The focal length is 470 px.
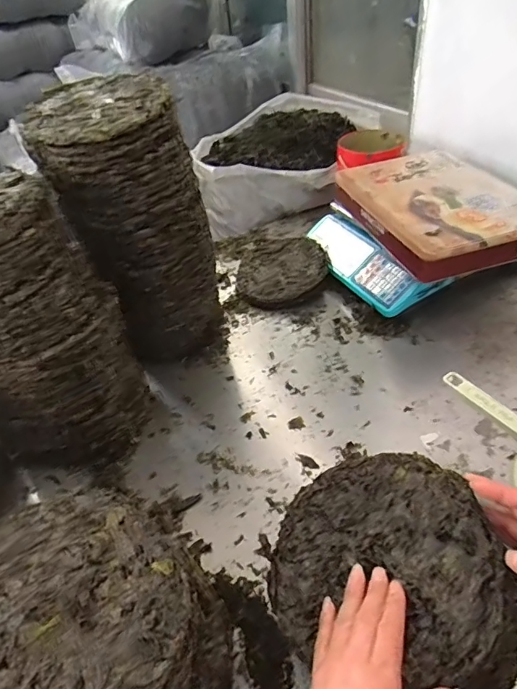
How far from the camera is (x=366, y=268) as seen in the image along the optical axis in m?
0.981

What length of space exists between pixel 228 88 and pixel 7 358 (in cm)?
149.8

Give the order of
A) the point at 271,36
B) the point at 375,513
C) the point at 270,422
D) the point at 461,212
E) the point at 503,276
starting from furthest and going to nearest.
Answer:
the point at 271,36 → the point at 503,276 → the point at 461,212 → the point at 270,422 → the point at 375,513

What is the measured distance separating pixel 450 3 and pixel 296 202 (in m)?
0.581

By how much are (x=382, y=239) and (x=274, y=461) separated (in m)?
0.502

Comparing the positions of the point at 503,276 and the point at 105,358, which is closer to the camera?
the point at 105,358

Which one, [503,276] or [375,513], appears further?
[503,276]

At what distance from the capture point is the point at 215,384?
819 millimetres

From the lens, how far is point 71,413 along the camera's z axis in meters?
0.627

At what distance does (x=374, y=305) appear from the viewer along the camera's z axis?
36.28 inches

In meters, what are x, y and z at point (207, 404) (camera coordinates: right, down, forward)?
(-0.088, 0.103, 0.796)

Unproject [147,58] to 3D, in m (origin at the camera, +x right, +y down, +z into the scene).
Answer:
(-0.431, -1.105, 1.799)

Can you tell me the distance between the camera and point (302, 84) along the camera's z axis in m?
1.888

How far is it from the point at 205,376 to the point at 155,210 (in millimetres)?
329

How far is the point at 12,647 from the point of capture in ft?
1.067

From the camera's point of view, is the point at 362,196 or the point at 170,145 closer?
the point at 170,145

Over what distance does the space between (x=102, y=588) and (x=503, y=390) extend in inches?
26.57

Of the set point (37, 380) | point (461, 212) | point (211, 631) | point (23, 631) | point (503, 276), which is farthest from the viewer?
point (503, 276)

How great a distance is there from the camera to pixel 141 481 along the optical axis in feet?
2.220

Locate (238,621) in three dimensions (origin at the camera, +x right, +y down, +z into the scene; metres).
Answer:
(-0.022, 0.308, 0.520)

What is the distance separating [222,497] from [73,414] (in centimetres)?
23.4

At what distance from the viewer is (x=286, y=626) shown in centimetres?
40.7

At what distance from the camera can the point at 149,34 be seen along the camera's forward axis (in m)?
1.739
